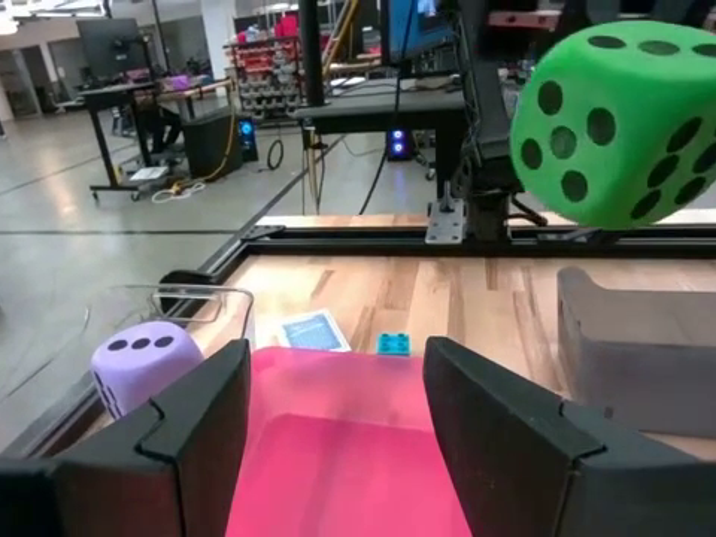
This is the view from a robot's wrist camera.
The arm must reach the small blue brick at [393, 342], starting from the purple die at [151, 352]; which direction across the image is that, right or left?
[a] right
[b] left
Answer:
a
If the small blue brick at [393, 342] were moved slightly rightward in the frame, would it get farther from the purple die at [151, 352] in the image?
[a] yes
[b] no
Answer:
a
